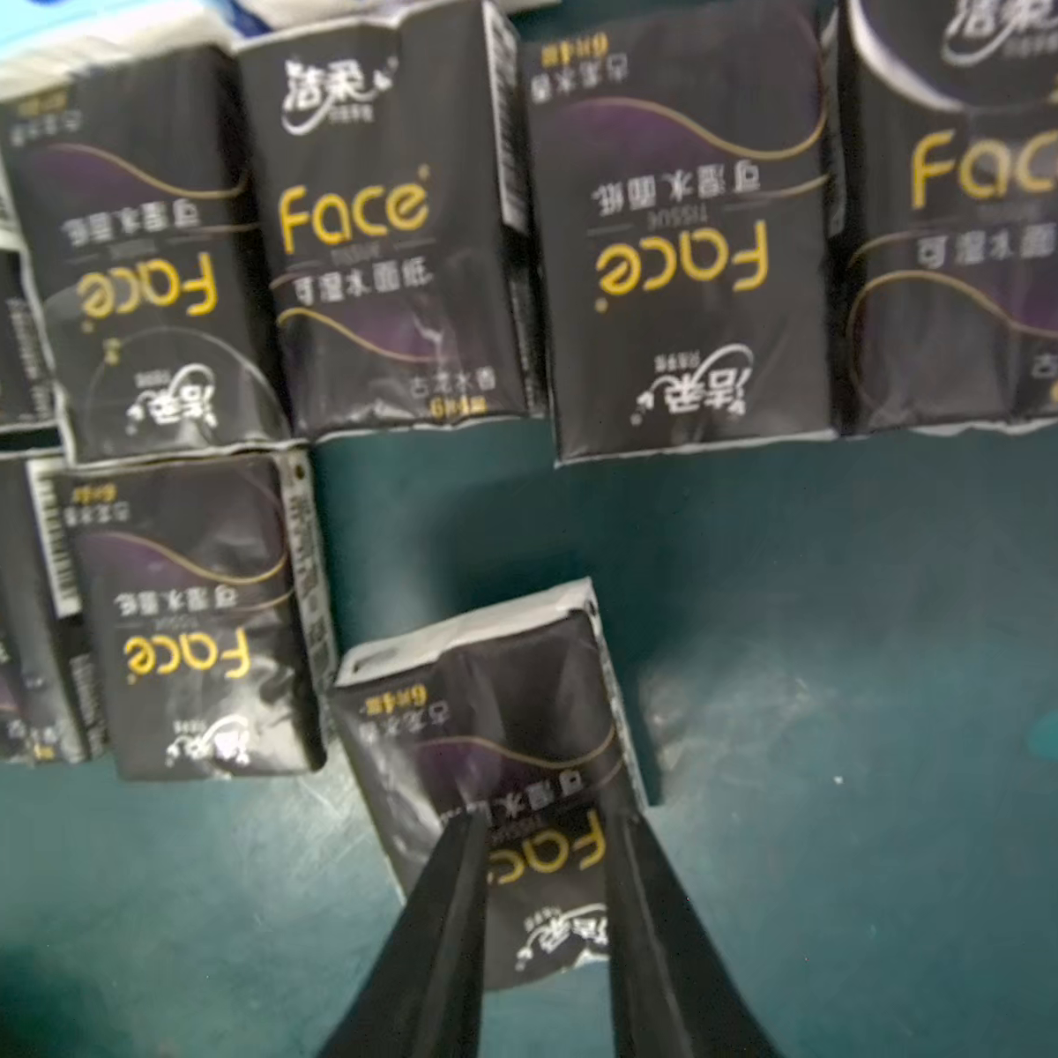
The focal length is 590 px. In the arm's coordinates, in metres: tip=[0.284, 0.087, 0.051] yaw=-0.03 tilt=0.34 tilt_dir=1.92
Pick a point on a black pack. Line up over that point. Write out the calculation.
Black pack: pixel (674, 104)
Going straight down, the gripper lands at: (527, 839)
Error right in the picture ≈ 0.020 m
Error up in the picture ≈ 0.110 m
Picture right, in the arm's axes = (cos(yaw), sin(yaw)) = (cos(-0.03), sin(-0.03)) = (1.000, -0.030)
Picture up, in the arm's axes = (-sin(yaw), cos(yaw)) = (0.030, 1.000)
Move = error right · picture right + error up · picture up = 0.020 · (1.000, -0.030) + 0.110 · (0.030, 1.000) = (0.023, 0.109) m
Target = tip + move = (0.284, 0.087) + (0.023, 0.109) = (0.307, 0.196) m
Distance to move = √(0.023² + 0.109²) = 0.111 m
Lined up before moving (within 0.02 m)? 0.111 ≥ 0.02, so no
